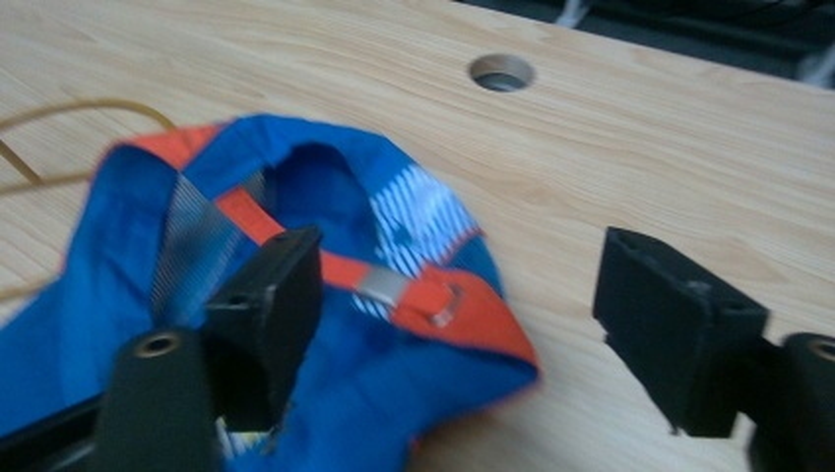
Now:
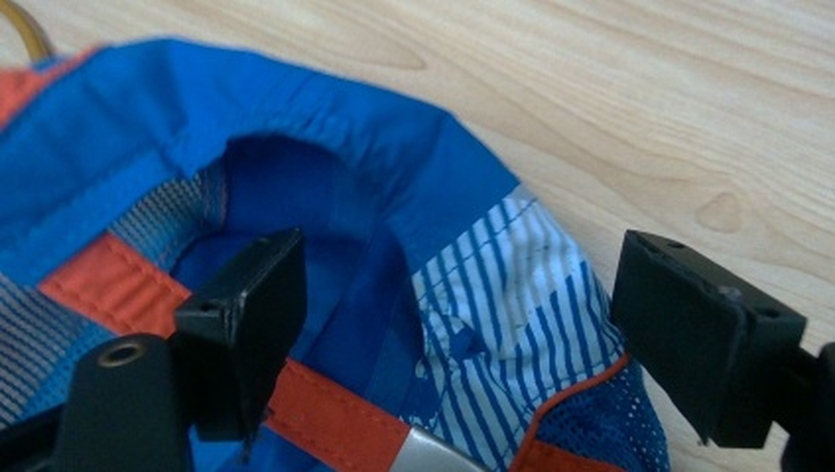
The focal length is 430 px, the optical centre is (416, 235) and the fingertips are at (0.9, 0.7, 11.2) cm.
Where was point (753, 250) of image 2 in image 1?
[554, 212]
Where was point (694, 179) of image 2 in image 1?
[523, 182]
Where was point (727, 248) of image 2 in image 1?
[540, 212]
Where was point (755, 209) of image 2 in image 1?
[555, 194]
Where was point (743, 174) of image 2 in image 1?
[549, 179]
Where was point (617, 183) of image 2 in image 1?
[484, 185]
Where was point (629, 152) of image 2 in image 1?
[490, 171]
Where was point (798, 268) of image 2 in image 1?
[577, 219]
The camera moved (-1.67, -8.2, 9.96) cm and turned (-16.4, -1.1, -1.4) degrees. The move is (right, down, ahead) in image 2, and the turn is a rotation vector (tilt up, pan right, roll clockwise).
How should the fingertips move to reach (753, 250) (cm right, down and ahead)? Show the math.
Match in image 1: (554, 212)
Lens distortion: small
With the camera's turn undone = (554, 212) rotated by (16.4, 1.1, 1.4) degrees = (574, 86)
Disparity in x = 574 - 753 = -179 px
Pixels from centre = 574 - 416 = 158 px
Depth = (focal length × move right - pixels from centre × move ahead) / disparity = (430 × (-1.67) - 158 × 9.96) / (-179) = (-718.1 - 1573.68) / (-179) = -2291.78 / (-179) = 12.8 cm
Right of the camera = (x - centre x) × depth / focal length = (753 - 416) × 12.8 / 430 = 10.0 cm
Down from the camera = (y - centre y) × depth / focal length = (250 - 235) × 12.8 / 430 = 0.4 cm
Offset = (right, down, depth) - fingertips = (10.0, 0.4, 12.8) - (0.9, 0.7, 11.2) = (9.1, -0.3, 1.6) cm
Between the fingers? no
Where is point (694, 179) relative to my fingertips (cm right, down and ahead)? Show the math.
Match in image 1: (523, 182)
Lens distortion: small
With the camera's turn undone = (523, 182) rotated by (16.4, 1.1, 1.4) degrees = (544, 51)
Disparity in x = 544 - 694 = -150 px
Pixels from centre = 544 - 416 = 128 px
Depth = (focal length × move right - pixels from centre × move ahead) / disparity = (430 × (-1.67) - 128 × 9.96) / (-150) = (-718.1 - 1274.88) / (-150) = -1992.98 / (-150) = 13.3 cm
Right of the camera = (x - centre x) × depth / focal length = (694 - 416) × 13.3 / 430 = 8.6 cm
Down from the camera = (y - centre y) × depth / focal length = (179 - 235) × 13.3 / 430 = -1.7 cm
Offset = (right, down, depth) - fingertips = (8.6, -1.7, 13.3) - (0.9, 0.7, 11.2) = (7.7, -2.4, 2.1) cm
Between the fingers? no
